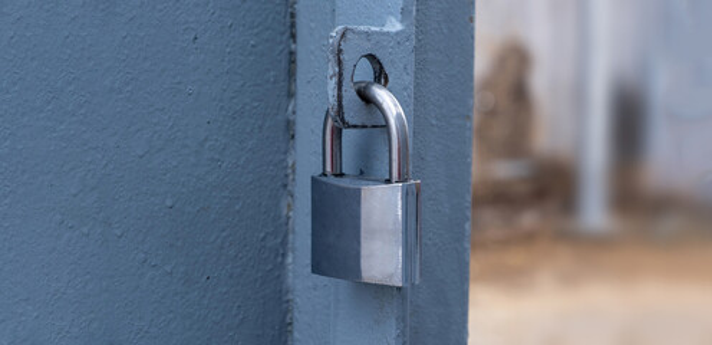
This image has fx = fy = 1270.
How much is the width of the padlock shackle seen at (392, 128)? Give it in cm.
4.4
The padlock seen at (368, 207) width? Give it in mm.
44
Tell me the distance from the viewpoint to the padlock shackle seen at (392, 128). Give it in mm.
523
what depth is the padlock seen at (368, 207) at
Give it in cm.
51.9
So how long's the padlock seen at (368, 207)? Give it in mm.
82
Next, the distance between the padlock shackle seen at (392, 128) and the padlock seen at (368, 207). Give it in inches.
1.3
